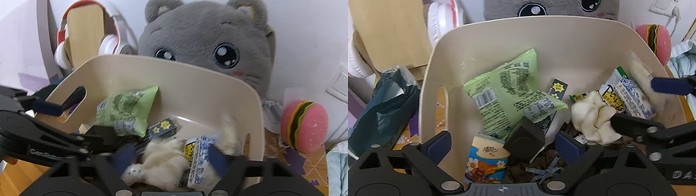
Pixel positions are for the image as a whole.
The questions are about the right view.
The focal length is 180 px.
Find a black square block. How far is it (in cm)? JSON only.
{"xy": [525, 141], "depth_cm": 17.0}
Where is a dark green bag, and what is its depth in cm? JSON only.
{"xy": [382, 109], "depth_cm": 21.2}
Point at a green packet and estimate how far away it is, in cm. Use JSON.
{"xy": [511, 89], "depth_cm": 21.6}
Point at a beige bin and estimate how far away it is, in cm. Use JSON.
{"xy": [552, 34], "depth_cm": 23.8}
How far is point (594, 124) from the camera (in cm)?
18.5
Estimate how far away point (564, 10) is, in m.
0.237
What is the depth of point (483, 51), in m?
0.245
